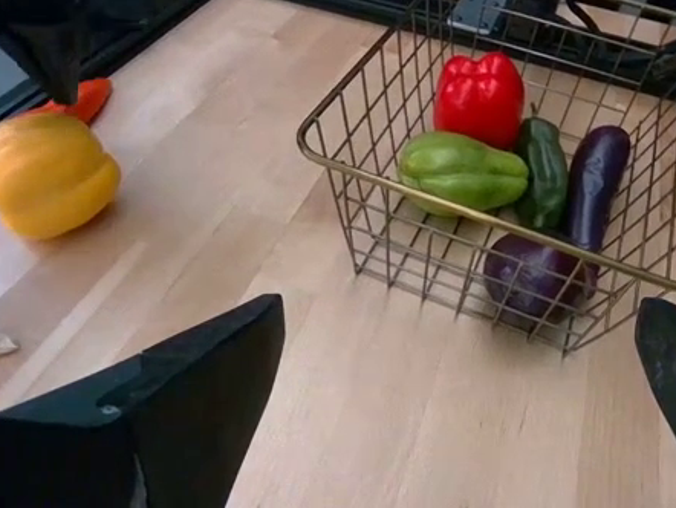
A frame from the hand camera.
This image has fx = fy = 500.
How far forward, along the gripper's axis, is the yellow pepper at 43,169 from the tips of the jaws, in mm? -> 205 millimeters forward.
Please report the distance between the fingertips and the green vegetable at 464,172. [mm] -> The gap is 252 millimeters.
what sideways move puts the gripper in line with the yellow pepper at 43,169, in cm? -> My estimate is 24.2 centimeters left.
